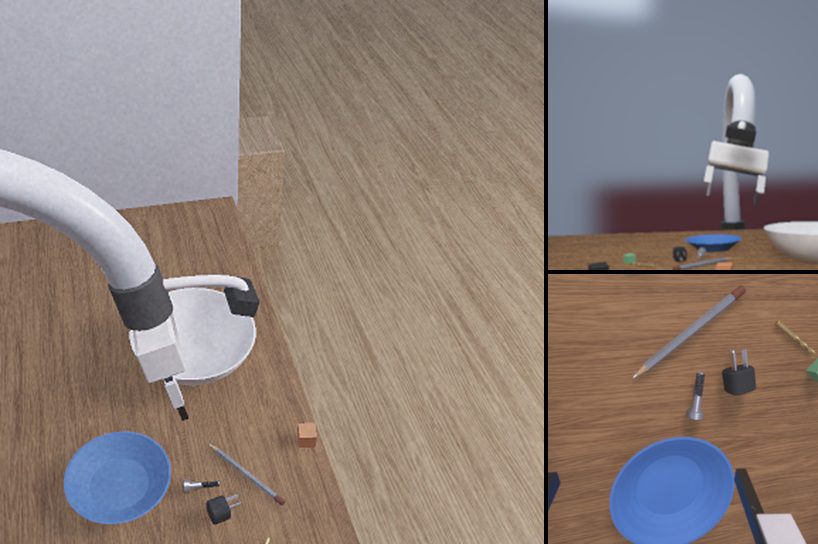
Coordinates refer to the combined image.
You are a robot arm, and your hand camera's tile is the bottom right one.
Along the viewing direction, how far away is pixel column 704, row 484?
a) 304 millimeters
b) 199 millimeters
a)
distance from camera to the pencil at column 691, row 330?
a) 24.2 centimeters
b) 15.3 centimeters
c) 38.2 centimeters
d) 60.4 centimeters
a)
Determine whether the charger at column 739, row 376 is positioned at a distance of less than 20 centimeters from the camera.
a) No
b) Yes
a)
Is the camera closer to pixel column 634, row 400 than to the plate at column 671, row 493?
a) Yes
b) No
a)
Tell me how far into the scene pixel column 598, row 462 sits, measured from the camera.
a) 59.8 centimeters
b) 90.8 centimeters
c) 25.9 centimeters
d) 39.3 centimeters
c)
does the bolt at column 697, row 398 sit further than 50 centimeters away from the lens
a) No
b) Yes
a)
